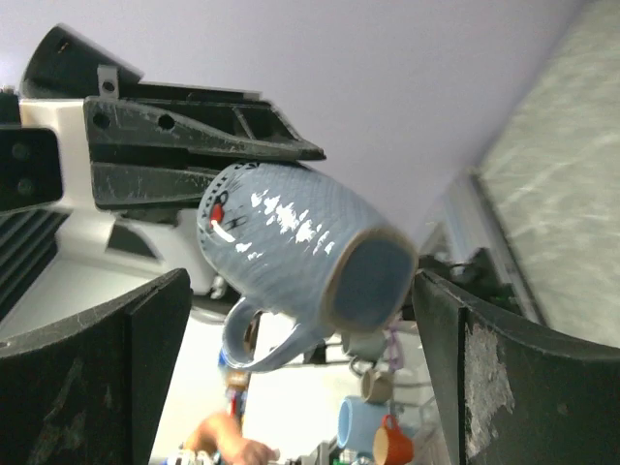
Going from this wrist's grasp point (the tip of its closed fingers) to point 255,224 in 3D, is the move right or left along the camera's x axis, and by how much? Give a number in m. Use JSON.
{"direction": "left", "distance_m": 0.019}

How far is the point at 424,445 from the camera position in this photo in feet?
2.157

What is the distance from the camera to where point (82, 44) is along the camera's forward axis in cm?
25.5

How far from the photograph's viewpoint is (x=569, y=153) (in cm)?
46.6

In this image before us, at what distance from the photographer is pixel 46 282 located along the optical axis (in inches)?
98.83

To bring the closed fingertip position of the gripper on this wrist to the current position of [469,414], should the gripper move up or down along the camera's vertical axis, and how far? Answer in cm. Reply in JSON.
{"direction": "down", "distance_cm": 3.2}

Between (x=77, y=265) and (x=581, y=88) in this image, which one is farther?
(x=77, y=265)

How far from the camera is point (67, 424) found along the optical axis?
0.072m

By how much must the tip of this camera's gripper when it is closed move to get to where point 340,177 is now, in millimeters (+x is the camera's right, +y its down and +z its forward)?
(49, -119, 599)

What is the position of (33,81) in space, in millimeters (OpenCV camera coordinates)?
(-178, -93, 236)

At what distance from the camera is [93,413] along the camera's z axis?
0.080 m

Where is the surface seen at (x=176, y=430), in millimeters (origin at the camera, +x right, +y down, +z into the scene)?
(-1020, 1458, 2739)

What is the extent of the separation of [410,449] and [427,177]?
19.15 inches

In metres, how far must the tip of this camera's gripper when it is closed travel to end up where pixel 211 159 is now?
0.080

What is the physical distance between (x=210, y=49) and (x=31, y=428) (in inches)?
24.63

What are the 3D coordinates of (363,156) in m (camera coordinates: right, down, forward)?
(0.087, -0.137, 0.713)

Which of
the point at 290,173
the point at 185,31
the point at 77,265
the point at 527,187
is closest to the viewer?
the point at 290,173

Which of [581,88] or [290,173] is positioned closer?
[290,173]

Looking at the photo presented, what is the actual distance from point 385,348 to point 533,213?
1.510 feet

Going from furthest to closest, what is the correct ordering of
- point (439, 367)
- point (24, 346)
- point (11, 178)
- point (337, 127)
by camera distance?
point (337, 127)
point (11, 178)
point (439, 367)
point (24, 346)

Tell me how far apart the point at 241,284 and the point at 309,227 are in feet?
0.113

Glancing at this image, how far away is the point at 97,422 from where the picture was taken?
0.266 ft

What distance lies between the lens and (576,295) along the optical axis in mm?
409

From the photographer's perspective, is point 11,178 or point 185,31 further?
point 185,31

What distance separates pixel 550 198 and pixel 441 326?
448 millimetres

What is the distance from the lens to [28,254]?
2.422 m

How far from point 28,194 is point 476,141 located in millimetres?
661
